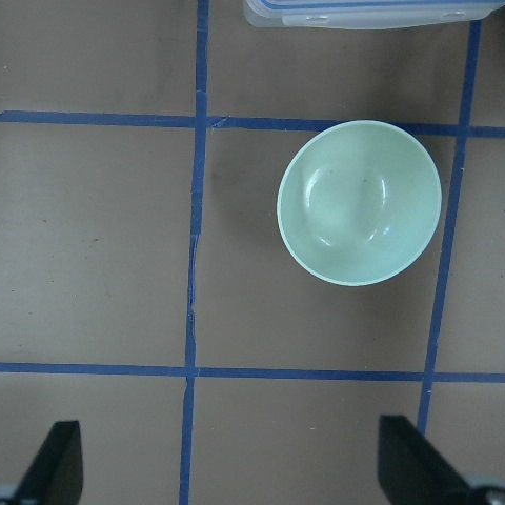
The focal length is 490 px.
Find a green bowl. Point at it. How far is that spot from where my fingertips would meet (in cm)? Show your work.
Where the fingertips would meet: at (226, 428), depth: about 16.0 cm
Green bowl: at (360, 195), depth: about 45.2 cm
Forward = object depth - fingertip depth = 45.2 - 16.0 = 29.2 cm
Right of the fingertips: about 14.5 cm
Down from the fingertips: about -11.1 cm
Distance = sqrt(forward^2 + right^2 + down^2) = sqrt(29.2^2 + 14.5^2 + (-11.1)^2) = 34.4 cm
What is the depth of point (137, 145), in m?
0.444
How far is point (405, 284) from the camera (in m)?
0.473
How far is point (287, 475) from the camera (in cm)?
50.9
